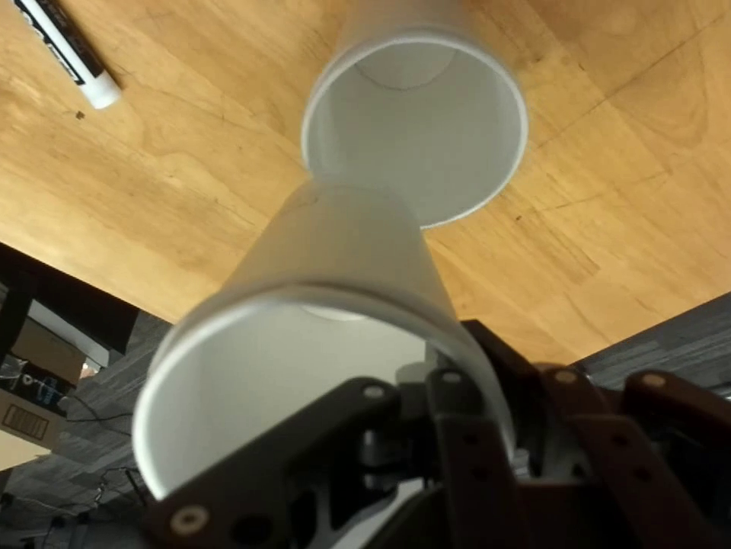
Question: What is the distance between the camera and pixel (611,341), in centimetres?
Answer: 50.5

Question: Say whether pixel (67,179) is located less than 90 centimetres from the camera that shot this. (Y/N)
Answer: Y.

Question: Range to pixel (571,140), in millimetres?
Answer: 355

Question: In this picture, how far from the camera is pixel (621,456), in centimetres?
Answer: 9.3

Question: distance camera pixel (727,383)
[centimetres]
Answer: 215.8

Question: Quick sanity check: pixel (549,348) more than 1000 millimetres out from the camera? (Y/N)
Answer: N.

